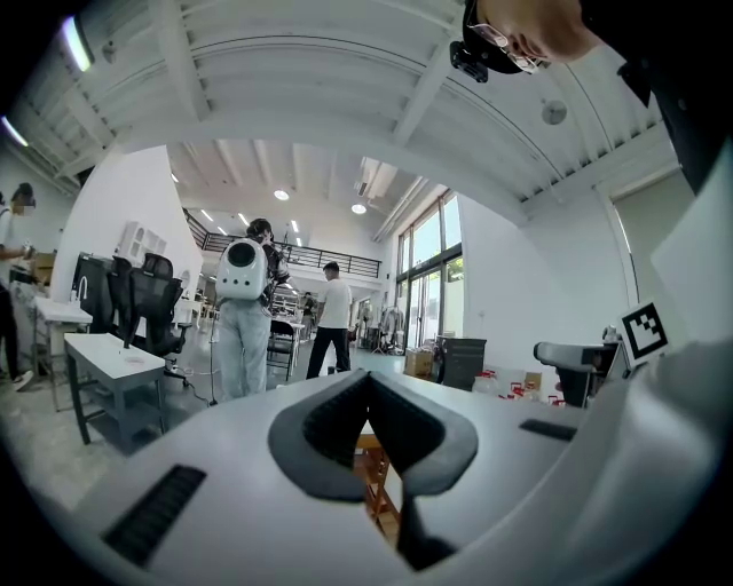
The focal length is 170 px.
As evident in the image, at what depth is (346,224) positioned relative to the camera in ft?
22.26

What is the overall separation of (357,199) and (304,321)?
472.6 centimetres

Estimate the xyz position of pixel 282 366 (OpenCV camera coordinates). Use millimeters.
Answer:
(-1342, 1232, 2484)

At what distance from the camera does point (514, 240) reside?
1.88 meters

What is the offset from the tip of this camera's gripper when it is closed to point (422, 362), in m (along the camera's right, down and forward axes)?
(0.978, 1.221, 2.731)

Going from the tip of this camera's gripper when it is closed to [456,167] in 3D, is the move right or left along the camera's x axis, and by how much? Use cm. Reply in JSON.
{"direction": "right", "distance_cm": 84.5}

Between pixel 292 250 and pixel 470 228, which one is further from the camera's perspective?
pixel 292 250

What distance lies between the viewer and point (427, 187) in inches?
167.16

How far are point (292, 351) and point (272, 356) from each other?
3.925 ft

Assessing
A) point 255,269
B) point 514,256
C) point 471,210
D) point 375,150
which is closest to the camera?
point 255,269

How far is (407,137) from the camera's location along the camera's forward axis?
1115 mm

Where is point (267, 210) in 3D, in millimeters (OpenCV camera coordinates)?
(-3855, -3147, 5881)

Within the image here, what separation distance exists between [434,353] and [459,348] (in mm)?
519

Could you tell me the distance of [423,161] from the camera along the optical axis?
4.079 feet

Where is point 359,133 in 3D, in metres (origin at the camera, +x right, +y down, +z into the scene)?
(-0.055, -1.241, 1.087)

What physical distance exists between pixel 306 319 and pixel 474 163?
549.5cm

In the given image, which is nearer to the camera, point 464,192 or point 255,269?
point 255,269

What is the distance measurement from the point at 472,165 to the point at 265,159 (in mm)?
5943

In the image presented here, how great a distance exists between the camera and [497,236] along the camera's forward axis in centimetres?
216.2

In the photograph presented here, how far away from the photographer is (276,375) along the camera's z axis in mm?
2087

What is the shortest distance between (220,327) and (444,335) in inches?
97.83

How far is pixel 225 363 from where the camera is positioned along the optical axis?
3.360 ft

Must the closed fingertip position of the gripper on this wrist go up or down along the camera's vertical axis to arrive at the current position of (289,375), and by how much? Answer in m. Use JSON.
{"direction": "down", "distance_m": 1.164}

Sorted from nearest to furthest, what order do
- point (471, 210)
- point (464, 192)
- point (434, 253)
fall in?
1. point (464, 192)
2. point (471, 210)
3. point (434, 253)

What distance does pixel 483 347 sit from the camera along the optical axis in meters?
1.69

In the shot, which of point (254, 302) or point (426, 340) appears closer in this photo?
point (254, 302)

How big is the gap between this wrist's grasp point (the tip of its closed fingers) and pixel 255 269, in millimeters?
1185
